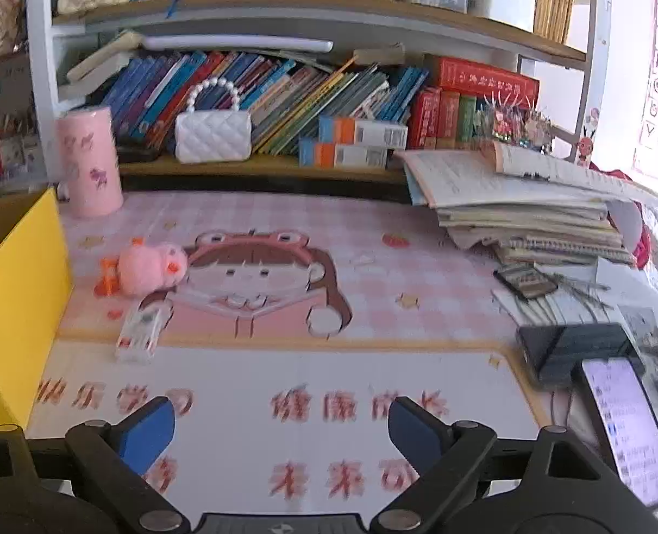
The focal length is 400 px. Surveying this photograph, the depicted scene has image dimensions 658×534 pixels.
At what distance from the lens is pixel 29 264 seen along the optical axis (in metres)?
0.271

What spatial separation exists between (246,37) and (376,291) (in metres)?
0.465

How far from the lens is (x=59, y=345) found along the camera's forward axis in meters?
0.306

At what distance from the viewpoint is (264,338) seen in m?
0.349

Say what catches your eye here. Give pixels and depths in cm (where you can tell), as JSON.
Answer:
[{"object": "lit phone", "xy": [626, 430]}, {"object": "dark box", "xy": [577, 348], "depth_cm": 34.0}, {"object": "white quilted handbag", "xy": [213, 134], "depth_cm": 61.4}, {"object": "pink cylinder", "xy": [88, 164], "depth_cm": 49.1}]

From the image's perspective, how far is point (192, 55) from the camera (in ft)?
1.978

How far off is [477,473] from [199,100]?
676 millimetres

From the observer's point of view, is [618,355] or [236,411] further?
[618,355]

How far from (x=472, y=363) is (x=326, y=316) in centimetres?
14.6

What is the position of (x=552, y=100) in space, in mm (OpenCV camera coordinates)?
(515, -385, 764)

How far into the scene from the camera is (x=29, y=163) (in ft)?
2.288

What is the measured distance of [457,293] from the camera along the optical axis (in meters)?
0.442

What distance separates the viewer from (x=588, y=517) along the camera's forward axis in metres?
0.048

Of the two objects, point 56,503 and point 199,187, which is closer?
point 56,503

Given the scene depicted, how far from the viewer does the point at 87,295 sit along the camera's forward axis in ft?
1.224

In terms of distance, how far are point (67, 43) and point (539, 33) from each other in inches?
33.54

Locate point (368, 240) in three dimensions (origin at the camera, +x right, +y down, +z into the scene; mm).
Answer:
(51, -36, 532)

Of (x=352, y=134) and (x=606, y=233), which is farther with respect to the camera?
(x=352, y=134)
